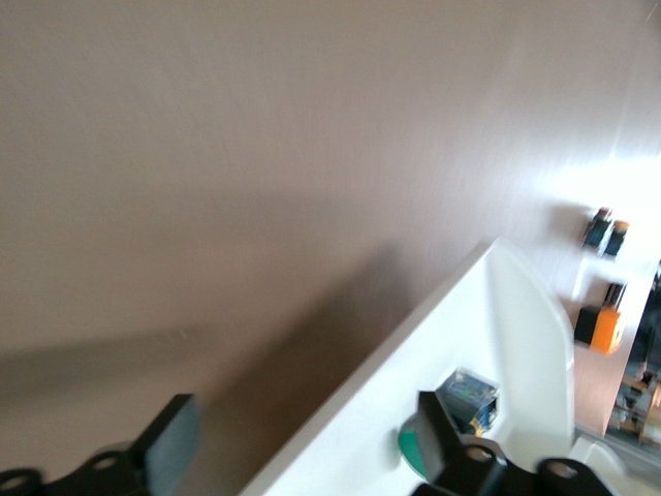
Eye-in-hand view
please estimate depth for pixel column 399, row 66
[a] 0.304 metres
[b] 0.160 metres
[a]
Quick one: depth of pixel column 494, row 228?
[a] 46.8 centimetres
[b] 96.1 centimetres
[a]
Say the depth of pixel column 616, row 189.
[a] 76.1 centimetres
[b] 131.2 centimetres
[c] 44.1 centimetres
[a]
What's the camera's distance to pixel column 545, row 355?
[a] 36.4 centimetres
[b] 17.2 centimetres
[a]
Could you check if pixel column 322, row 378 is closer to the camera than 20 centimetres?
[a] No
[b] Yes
[a]
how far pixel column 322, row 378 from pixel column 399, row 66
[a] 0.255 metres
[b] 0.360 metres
[a]
